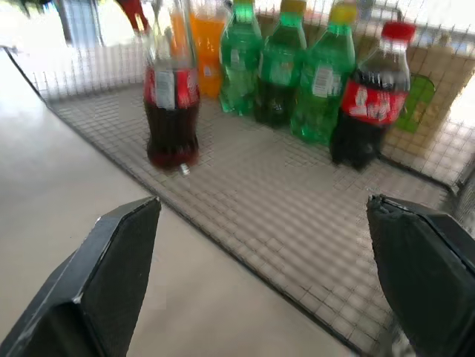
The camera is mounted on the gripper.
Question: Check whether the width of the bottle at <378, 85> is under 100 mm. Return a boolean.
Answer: True

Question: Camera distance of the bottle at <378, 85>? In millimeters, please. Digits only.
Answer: 313

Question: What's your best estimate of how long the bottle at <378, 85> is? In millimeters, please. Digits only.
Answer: 159

